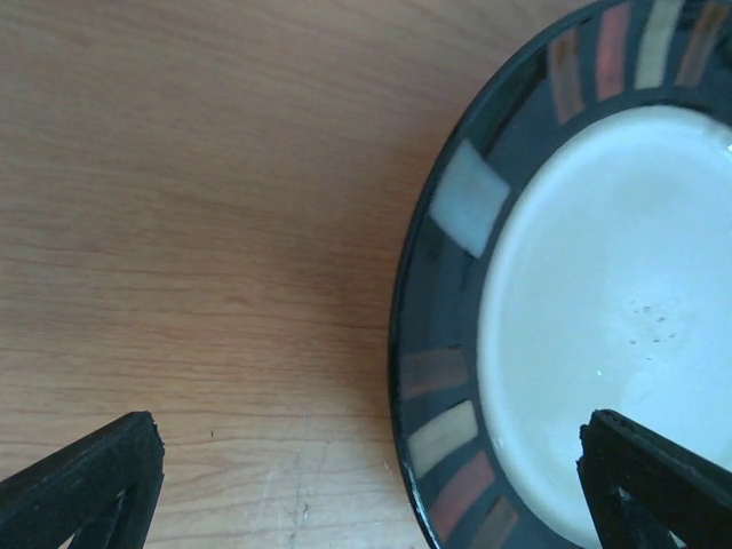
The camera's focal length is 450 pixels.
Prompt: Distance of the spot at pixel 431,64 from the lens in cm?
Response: Somewhere near 16.0 cm.

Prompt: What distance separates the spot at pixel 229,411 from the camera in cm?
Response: About 13.7 cm from the camera.

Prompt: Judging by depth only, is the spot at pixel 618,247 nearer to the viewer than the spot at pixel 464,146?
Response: No.

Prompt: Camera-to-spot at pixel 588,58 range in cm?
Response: The spot at pixel 588,58 sits about 13.0 cm away.

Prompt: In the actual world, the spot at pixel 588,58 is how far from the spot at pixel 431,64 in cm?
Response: It's about 5.3 cm.

